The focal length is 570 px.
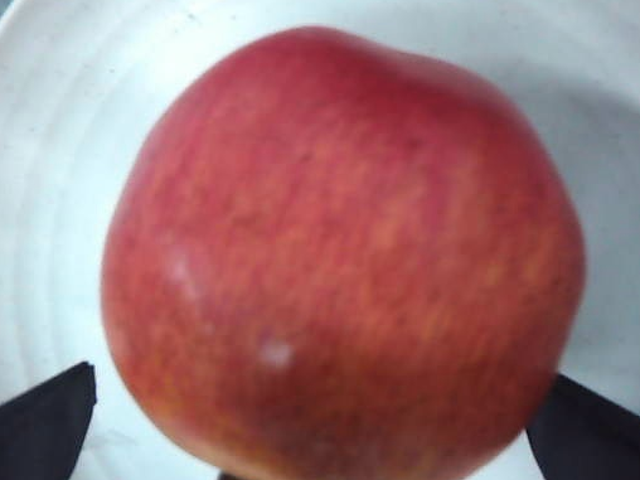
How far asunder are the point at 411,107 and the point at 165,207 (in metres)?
0.038

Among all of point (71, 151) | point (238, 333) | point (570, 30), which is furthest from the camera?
point (71, 151)

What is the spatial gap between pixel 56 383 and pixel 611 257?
115 millimetres

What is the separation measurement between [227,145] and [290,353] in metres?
0.030

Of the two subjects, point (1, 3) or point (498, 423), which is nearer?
point (498, 423)

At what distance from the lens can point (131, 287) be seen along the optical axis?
83mm

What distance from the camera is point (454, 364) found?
7.7 cm

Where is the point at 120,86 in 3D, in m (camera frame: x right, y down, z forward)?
(-0.050, -0.039, 0.143)

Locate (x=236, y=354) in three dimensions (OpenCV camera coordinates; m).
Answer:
(-0.011, 0.016, 0.077)

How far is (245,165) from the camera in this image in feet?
0.259

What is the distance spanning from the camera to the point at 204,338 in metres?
0.078

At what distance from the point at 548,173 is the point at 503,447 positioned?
44 mm

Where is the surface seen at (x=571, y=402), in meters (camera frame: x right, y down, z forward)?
(0.044, 0.028, 0.100)

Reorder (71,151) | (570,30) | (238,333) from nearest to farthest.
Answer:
(238,333), (570,30), (71,151)

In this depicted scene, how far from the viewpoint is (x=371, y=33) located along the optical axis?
0.423ft

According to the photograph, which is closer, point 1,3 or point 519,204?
point 519,204

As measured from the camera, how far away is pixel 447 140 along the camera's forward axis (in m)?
0.080

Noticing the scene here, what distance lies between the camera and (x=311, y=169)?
77 millimetres

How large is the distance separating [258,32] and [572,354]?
10.3 centimetres

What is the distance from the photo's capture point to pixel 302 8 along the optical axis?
13.1 centimetres

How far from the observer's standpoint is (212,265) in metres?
0.077

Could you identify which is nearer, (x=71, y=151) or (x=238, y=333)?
(x=238, y=333)

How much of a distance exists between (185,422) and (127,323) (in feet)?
0.057
